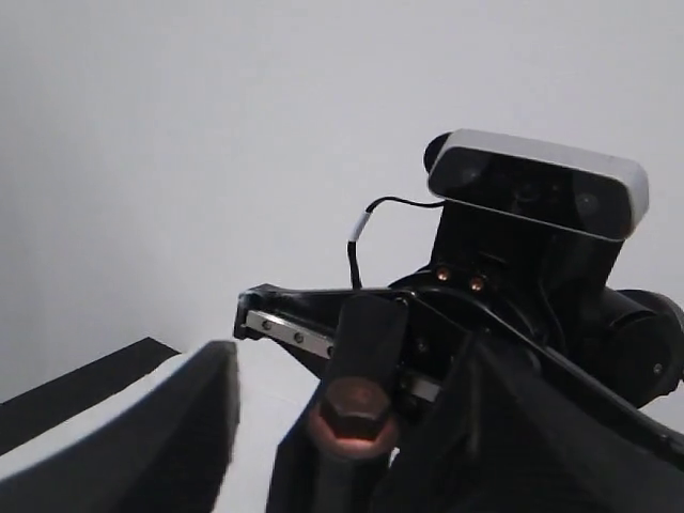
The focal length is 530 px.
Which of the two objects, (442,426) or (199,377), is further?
(442,426)

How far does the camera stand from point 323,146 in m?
0.696

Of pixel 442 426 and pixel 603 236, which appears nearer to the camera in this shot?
pixel 442 426

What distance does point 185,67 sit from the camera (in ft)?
2.403

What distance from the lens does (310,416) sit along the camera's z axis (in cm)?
13.0

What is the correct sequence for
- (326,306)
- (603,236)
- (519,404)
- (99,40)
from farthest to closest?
(99,40) → (326,306) → (603,236) → (519,404)

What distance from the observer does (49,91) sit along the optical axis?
0.808 meters

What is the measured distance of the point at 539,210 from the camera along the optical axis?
7.68 inches

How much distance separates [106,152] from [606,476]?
85.4 cm

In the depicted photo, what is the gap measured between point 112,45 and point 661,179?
72.5 cm

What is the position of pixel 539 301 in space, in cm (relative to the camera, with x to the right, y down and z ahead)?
(7.8, 2.7, 21.0)

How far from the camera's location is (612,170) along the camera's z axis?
0.598ft

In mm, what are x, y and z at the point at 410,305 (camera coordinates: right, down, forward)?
(25, 26, 191)

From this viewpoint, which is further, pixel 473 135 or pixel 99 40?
pixel 99 40

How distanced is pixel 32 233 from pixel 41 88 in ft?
0.806

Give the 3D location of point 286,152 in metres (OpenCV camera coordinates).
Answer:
(-0.076, -0.110, 0.716)

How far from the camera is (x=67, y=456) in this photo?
72 millimetres

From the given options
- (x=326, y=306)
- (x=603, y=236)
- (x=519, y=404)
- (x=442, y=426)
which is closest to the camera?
(x=519, y=404)

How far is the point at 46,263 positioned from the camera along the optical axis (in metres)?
0.910

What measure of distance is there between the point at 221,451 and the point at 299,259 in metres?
0.647

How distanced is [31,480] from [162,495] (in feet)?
0.064

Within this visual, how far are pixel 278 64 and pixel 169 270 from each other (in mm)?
370

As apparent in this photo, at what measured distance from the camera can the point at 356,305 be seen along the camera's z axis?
0.171 metres
